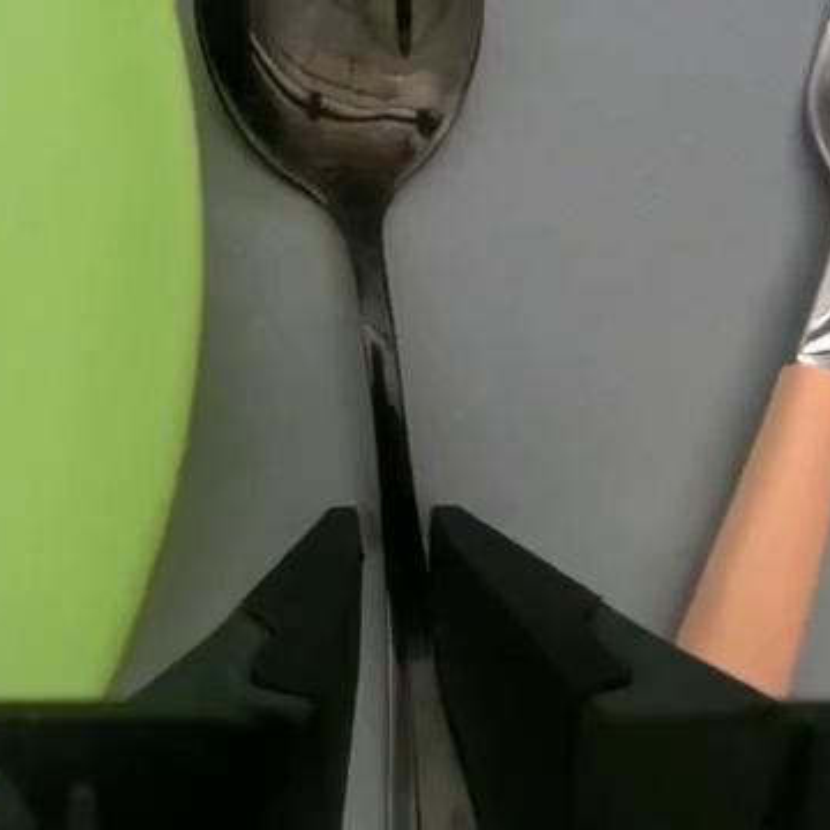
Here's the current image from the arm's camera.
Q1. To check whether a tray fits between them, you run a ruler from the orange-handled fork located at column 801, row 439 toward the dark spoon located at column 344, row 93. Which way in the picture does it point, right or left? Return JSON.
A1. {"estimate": "left"}

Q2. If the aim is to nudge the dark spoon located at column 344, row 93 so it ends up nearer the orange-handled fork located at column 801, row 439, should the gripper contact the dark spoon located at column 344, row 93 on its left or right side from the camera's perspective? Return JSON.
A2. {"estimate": "left"}

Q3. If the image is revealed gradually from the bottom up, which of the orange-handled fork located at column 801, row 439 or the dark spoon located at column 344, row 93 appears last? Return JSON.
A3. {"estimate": "the dark spoon"}

